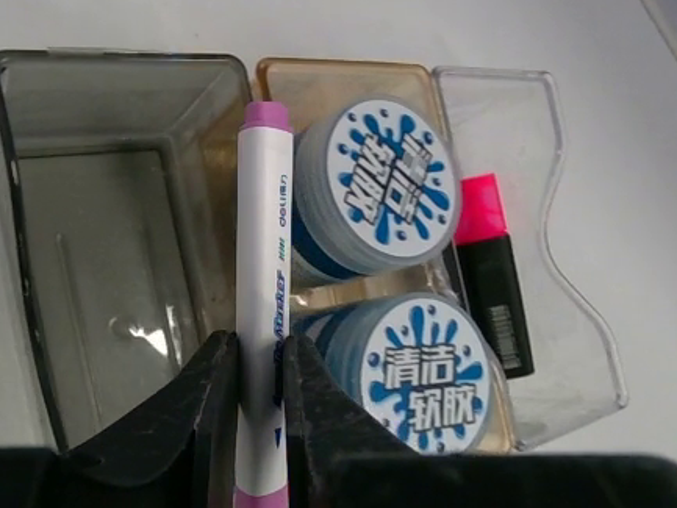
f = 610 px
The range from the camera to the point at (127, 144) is 23.9 centimetres.
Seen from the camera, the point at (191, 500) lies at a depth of 7.5 centimetres.
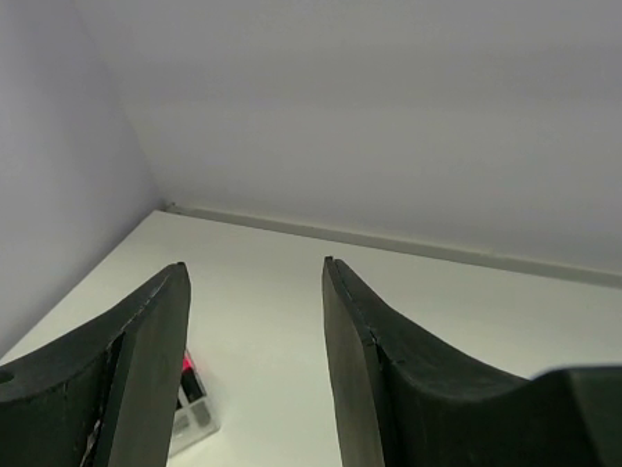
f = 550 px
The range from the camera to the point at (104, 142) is 91.5 centimetres.
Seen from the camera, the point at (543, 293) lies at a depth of 69.7 centimetres.
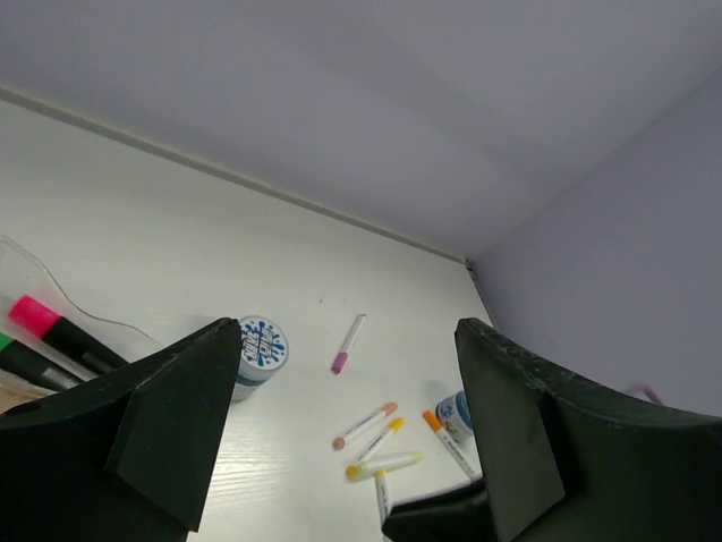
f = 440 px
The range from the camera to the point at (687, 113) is 80.0 centimetres.
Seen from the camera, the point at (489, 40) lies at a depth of 64.0 centimetres.
